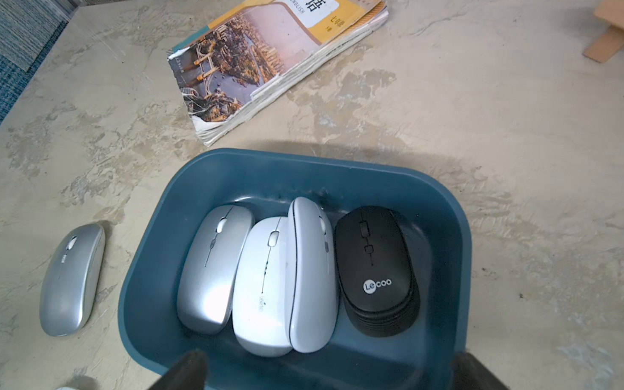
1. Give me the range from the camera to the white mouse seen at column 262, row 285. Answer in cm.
Approximately 23.4 cm
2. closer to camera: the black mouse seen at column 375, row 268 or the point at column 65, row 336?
The black mouse seen at column 375, row 268
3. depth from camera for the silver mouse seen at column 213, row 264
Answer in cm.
Approximately 26.2 cm
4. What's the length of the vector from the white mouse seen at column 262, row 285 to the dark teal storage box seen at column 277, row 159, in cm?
Approximately 9.7 cm
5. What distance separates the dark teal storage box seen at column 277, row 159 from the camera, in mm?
Approximately 241 mm
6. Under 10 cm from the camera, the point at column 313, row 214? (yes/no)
No
